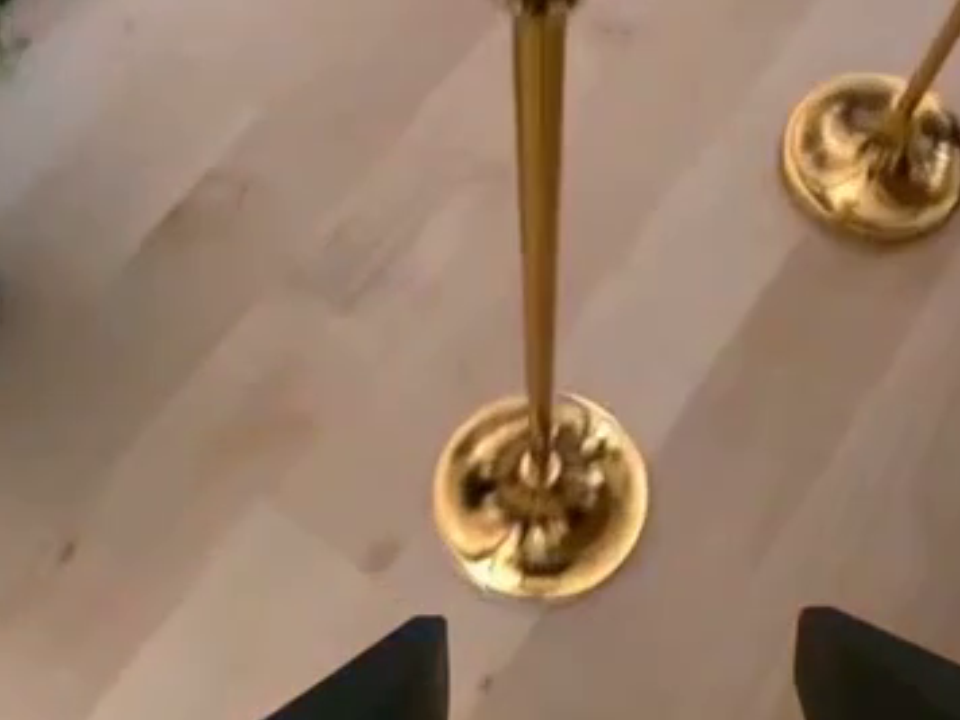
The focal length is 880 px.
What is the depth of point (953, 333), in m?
0.30
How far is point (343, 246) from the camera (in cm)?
30.4
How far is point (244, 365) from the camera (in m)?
0.29
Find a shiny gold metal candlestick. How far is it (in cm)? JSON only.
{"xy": [872, 144], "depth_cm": 30.5}
